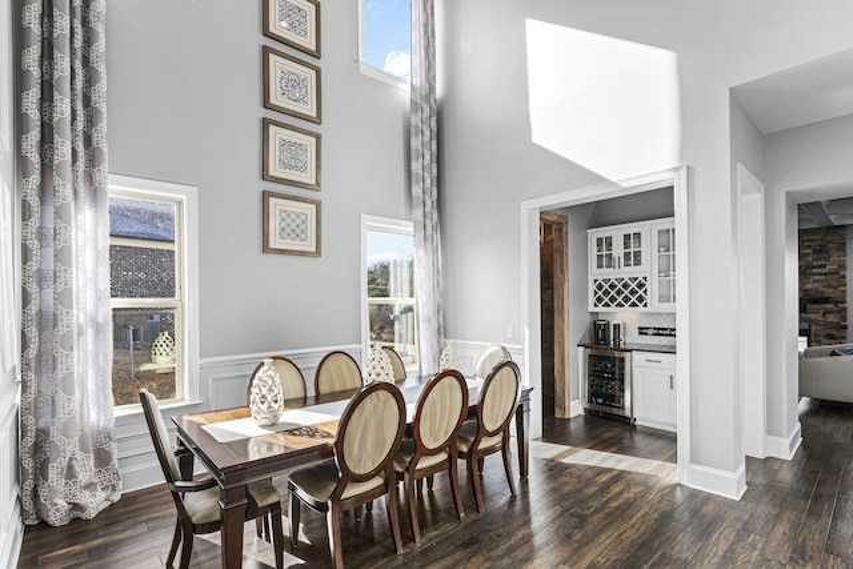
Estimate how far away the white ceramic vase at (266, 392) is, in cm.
248.2
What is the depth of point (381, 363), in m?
2.916
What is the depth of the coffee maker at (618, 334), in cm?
522.3
